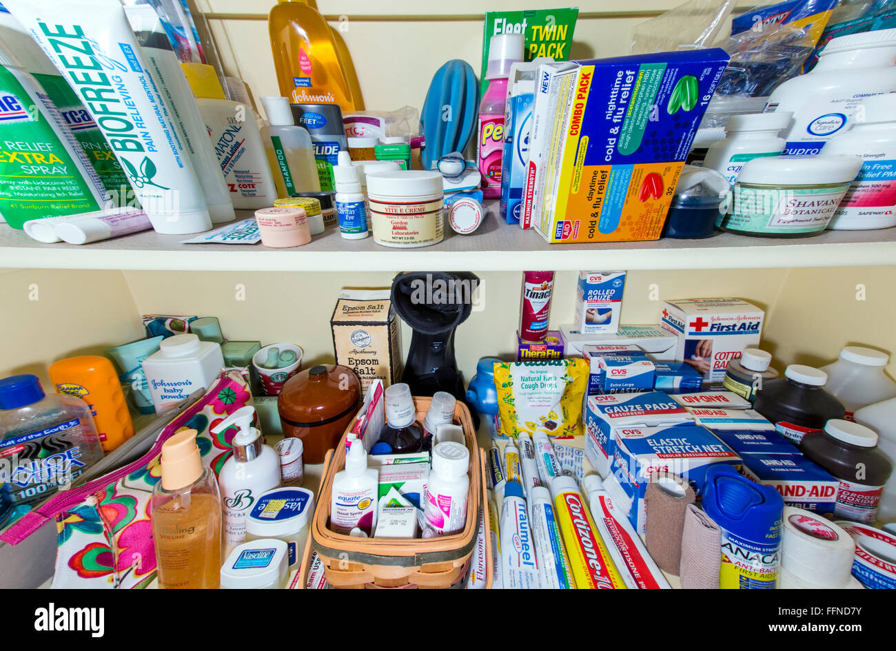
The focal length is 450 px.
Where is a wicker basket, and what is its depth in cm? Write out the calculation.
Position in the image: (395, 552)
Edge pixels: (298, 582), (484, 498)
Span in pixels = √((484 - 298)² + (582 - 498)²) = 204 px
Actual span ≈ 17.0 cm
Distance = focal length × actual span / span in pixels = 450 × 17.0 / 204 = 37.5 cm
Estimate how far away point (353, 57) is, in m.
0.475
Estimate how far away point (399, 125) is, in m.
0.483
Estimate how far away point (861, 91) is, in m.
0.337
